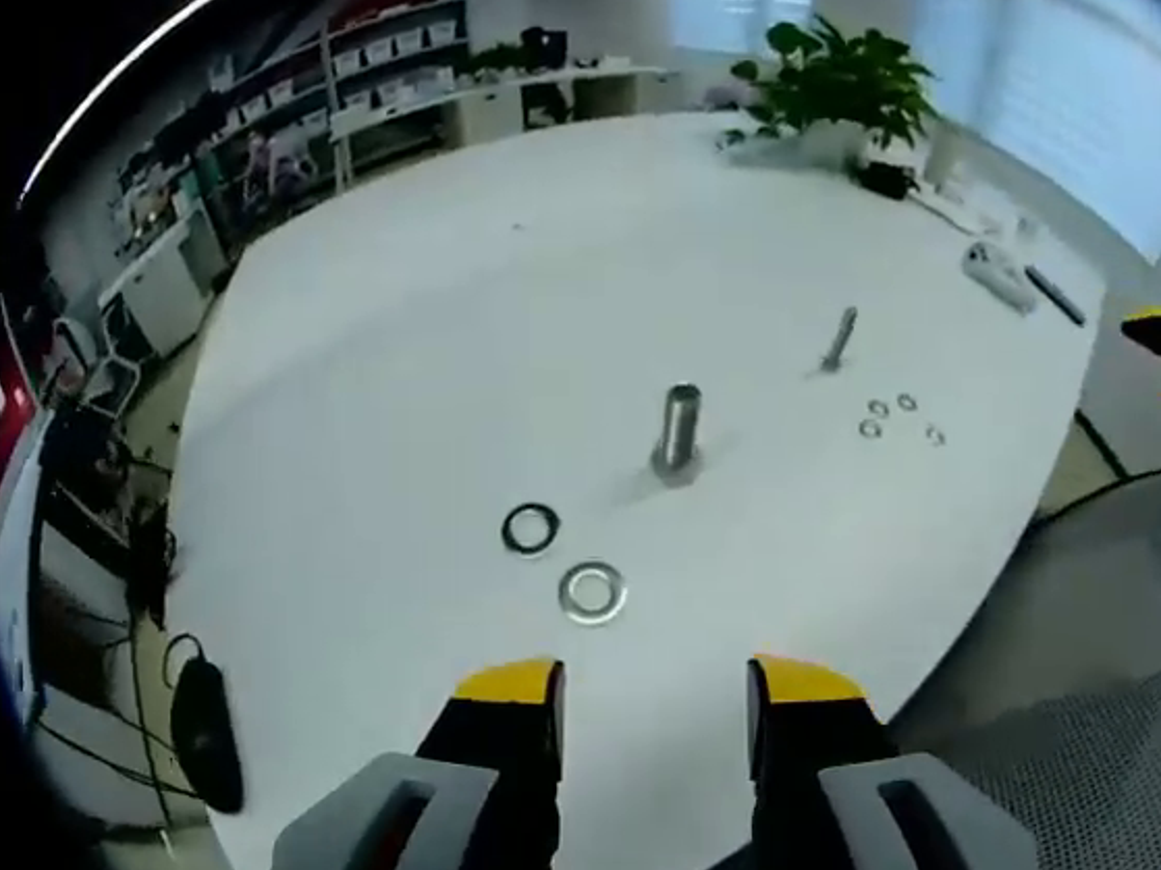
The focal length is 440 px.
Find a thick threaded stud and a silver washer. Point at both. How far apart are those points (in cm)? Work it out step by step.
Thick threaded stud: pixel (673, 428), depth ≈ 24.4 cm
Silver washer: pixel (590, 592), depth ≈ 23.5 cm
Difference in the image plane ≈ 10.2 cm
Depth difference = 24.4 - 23.5 = 0.9 cm
Distance = sqrt(difference in the image plane^2 + depth difference^2) = sqrt(10.2^2 + 0.9^2) = 10.2 cm
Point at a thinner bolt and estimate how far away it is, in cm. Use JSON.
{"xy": [840, 339], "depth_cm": 31.5}
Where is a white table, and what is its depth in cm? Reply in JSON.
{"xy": [435, 335], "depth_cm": 35.6}
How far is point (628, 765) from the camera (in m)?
0.18
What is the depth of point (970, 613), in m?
0.23
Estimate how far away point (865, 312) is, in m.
0.40
